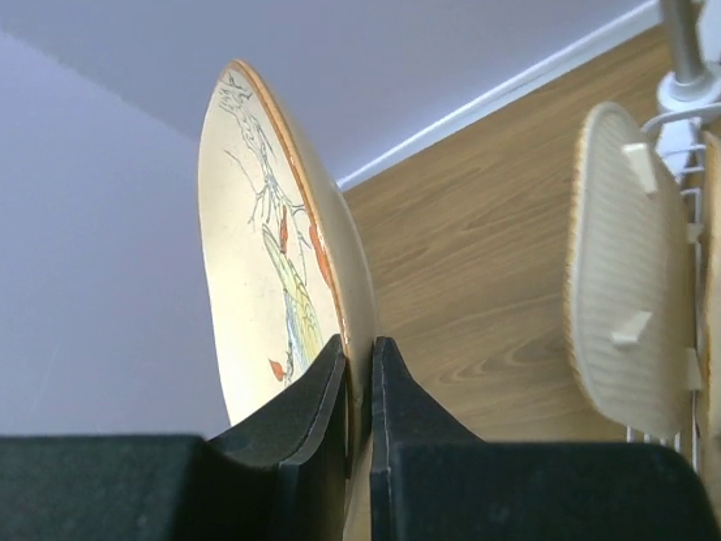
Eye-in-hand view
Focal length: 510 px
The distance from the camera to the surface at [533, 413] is 46.9 centimeters.
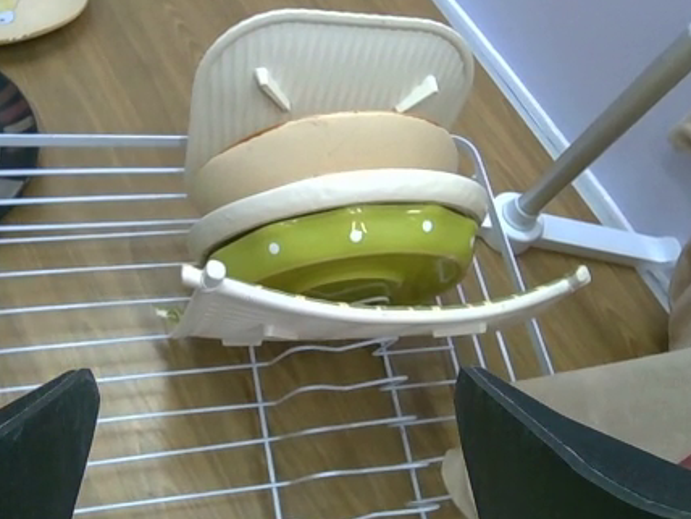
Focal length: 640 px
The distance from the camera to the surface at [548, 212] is 68.6 centimeters.
